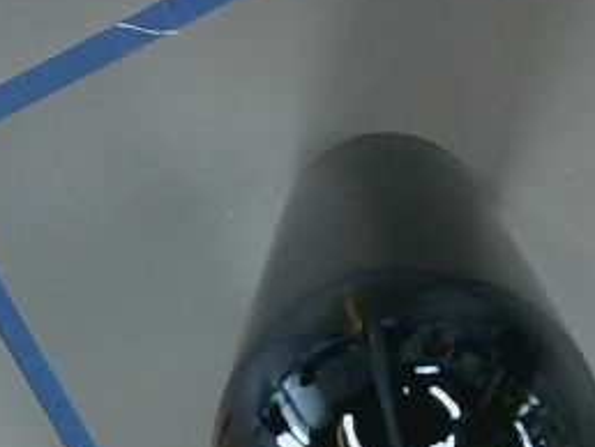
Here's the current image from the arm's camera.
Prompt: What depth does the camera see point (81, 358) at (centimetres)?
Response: 37.4 centimetres.

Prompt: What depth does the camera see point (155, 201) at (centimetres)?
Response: 35.9 centimetres.

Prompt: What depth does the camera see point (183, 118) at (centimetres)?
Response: 35.2 centimetres.

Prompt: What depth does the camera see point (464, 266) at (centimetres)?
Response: 18.9 centimetres.

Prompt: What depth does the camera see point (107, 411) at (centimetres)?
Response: 37.8 centimetres.

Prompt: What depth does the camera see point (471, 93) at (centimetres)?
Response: 34.1 centimetres.

